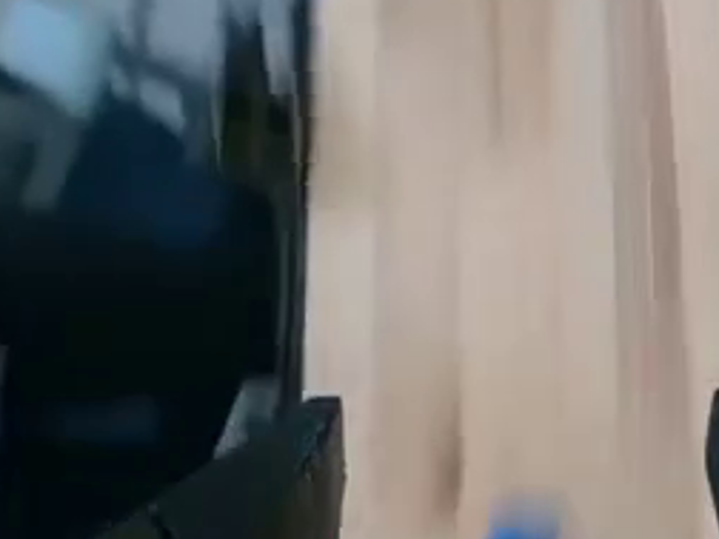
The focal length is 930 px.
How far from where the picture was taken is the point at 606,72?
32.7 cm

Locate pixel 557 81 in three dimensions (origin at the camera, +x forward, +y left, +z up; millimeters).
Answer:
(343, -75, 71)

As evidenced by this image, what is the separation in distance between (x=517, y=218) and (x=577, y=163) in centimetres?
3.1

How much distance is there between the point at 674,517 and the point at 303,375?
18.9cm

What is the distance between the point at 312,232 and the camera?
0.432 meters

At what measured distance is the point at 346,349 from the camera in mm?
401

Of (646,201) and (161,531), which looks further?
(646,201)

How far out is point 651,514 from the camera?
0.284 meters

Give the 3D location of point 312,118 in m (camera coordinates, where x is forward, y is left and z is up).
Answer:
(0.448, 0.022, 0.073)

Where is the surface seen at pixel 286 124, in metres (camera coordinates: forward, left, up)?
(0.461, 0.035, 0.072)

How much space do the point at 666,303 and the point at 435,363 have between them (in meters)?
0.101

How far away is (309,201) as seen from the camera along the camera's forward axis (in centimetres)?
43.8

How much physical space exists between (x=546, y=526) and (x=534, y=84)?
0.164 metres

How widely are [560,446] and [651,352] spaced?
0.153 ft

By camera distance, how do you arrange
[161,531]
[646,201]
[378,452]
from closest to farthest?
[161,531] → [646,201] → [378,452]

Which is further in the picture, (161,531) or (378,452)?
(378,452)

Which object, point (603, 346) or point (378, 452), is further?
point (378, 452)

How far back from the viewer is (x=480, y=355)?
346 mm

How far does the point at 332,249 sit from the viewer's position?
42.0 cm

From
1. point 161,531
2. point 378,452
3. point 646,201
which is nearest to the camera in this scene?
point 161,531

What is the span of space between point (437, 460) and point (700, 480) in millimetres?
108

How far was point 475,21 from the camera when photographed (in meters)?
0.380

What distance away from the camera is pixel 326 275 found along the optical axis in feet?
1.378
